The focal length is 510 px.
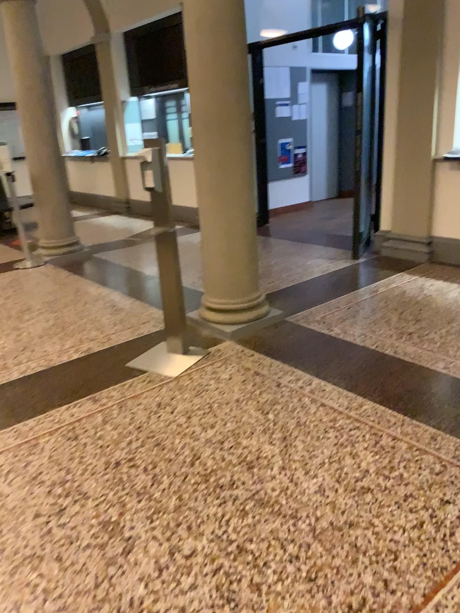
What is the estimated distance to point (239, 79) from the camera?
10.4ft

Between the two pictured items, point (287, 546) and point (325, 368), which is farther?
point (325, 368)

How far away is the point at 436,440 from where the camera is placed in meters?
2.28

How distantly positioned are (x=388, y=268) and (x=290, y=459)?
9.62 feet

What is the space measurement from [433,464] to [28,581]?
1.60 meters

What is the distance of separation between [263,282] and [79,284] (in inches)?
72.4

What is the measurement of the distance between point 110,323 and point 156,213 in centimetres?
123

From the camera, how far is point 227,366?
10.3 ft

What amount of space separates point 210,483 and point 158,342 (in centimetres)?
148

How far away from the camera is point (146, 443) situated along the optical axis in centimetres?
241

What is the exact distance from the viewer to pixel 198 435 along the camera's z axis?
8.00ft

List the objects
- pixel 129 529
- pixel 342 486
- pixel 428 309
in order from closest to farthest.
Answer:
pixel 129 529
pixel 342 486
pixel 428 309

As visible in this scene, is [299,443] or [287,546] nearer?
[287,546]

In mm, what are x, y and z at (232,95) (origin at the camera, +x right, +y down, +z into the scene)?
(21, -1269, 3170)

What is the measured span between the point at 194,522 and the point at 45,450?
90cm

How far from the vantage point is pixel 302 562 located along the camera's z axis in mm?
1698

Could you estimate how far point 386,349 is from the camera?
10.4 feet

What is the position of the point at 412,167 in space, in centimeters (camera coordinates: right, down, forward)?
(173, -125, 482)

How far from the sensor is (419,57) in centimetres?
459

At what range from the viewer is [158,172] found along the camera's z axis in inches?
115

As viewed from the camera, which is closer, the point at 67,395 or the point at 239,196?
the point at 67,395

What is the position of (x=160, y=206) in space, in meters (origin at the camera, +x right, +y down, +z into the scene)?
(-0.40, -0.55, 3.00)

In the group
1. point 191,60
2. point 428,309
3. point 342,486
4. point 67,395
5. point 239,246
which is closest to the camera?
point 342,486
